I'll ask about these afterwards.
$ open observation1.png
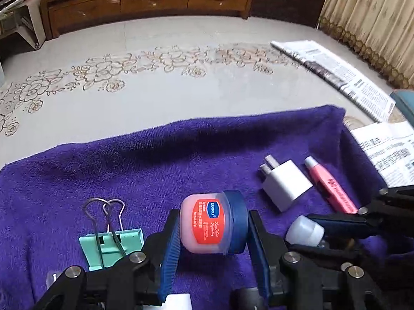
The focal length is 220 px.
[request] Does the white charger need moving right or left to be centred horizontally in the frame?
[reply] left
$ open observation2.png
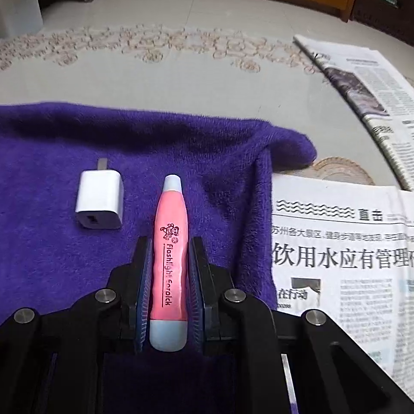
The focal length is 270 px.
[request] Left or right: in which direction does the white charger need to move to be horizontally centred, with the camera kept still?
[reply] right
